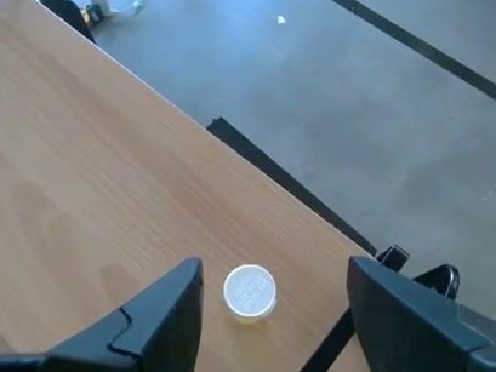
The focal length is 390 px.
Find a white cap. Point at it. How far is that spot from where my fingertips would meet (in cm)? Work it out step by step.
Where the fingertips would meet: pixel (281, 273), depth ≈ 10.9 cm
White cap: pixel (249, 287), depth ≈ 19.6 cm
Ahead = object depth - fingertip depth = 19.6 - 10.9 = 8.7 cm
Right of the fingertips ≈ -0.8 cm
Down from the fingertips ≈ 2.2 cm
Total distance = sqrt(ahead^2 + right^2 + down^2) = sqrt(8.7^2 + (-0.8)^2 + 2.2^2) = 9.0 cm
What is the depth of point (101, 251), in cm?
26.2
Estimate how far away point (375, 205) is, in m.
1.371
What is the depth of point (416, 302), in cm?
7.7
